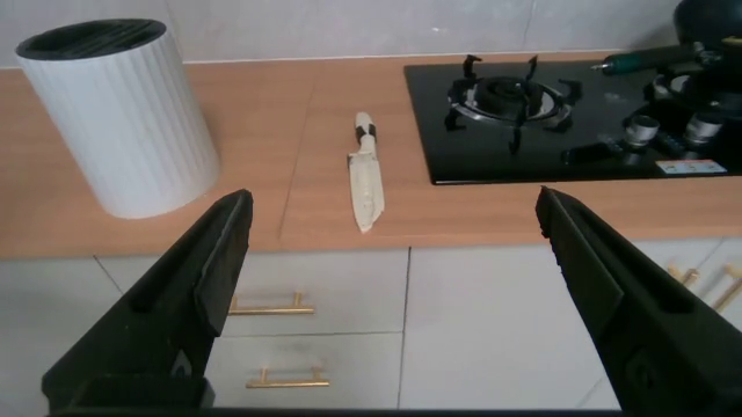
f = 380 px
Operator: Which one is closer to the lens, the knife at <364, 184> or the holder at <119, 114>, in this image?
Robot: the holder
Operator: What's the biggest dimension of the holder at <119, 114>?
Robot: 229 mm
